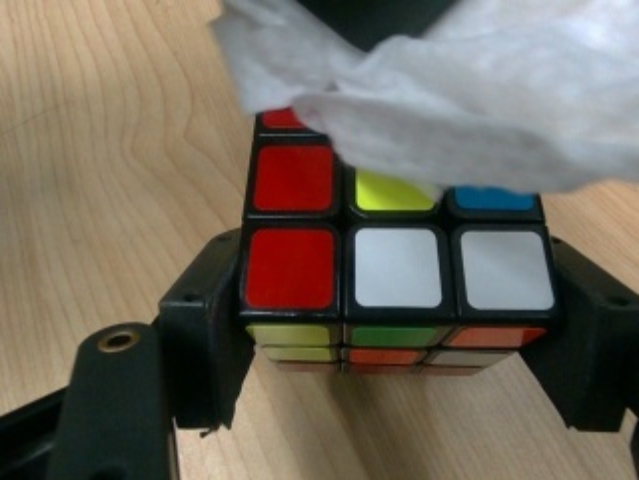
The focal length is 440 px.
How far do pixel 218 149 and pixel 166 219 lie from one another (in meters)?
0.042

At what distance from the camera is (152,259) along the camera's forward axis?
17.5cm

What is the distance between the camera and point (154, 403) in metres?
0.055

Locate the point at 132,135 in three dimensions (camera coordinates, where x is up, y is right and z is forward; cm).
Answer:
(5.0, -8.9, 21.1)

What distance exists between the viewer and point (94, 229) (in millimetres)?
184

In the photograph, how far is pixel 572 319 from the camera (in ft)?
0.234

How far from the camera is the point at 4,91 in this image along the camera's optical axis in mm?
234

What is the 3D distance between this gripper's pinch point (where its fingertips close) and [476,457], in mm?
73

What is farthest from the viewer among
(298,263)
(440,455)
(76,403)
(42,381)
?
(42,381)

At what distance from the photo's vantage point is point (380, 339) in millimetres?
79

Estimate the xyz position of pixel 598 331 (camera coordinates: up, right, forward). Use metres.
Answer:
(-0.014, 0.043, 0.065)

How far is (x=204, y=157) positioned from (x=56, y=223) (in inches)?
2.65

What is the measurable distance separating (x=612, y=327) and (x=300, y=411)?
0.334 ft

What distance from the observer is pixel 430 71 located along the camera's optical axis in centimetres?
7.5

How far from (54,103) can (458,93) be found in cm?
22.5

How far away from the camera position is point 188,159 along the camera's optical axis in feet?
0.661

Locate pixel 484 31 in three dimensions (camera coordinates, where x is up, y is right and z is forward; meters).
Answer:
(0.036, 0.028, 0.073)

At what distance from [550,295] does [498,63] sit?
0.131ft

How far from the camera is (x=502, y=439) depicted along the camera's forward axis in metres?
0.134

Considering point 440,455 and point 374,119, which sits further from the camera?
point 440,455

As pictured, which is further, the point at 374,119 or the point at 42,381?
the point at 42,381

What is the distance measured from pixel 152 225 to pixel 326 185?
12.4cm

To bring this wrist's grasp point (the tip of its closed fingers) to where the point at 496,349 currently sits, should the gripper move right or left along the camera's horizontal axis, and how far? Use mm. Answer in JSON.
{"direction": "right", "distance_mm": 21}

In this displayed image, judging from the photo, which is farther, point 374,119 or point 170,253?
point 170,253

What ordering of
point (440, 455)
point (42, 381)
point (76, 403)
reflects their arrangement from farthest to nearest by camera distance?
point (42, 381)
point (440, 455)
point (76, 403)

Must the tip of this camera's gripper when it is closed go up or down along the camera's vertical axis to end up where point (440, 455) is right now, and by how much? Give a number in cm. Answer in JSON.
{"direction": "down", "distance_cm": 6.0}

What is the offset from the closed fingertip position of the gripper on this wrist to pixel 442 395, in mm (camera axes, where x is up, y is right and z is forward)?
(-45, 27, 30)
